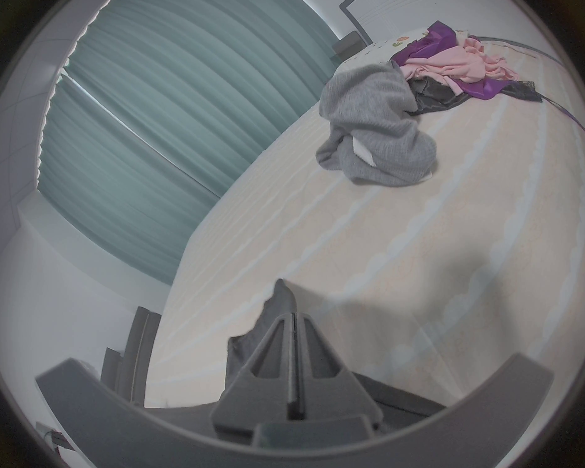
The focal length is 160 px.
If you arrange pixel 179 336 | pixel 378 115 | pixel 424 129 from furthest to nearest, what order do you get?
pixel 179 336 → pixel 424 129 → pixel 378 115

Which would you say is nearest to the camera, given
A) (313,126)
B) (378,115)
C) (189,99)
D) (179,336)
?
(378,115)

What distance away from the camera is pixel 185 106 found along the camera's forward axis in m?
0.874

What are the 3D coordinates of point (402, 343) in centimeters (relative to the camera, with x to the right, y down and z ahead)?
(8.4, 8.3, 9.3)

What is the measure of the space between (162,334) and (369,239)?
2.781 feet

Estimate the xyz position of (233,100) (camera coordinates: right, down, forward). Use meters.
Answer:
(-0.443, -1.007, 0.954)

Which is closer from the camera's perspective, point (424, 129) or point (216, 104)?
point (424, 129)

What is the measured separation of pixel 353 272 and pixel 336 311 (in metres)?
0.042

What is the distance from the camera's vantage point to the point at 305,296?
0.592 ft

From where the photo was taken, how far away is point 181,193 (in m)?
1.313

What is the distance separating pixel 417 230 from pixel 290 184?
11.49 inches

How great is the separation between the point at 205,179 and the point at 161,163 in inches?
17.11

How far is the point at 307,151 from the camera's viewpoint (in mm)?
419

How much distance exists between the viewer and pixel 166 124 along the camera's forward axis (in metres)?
0.912

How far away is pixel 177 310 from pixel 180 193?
1.230m

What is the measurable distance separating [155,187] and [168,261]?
41.45 inches

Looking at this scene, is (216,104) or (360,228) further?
(216,104)

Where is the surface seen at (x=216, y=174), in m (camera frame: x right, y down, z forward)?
(-0.662, -0.522, 1.280)

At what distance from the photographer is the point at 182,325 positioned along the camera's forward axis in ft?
1.278

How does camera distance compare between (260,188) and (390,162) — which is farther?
(260,188)

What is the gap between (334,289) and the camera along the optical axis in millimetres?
160

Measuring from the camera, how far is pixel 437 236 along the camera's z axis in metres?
0.113

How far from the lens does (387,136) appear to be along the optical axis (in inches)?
5.62
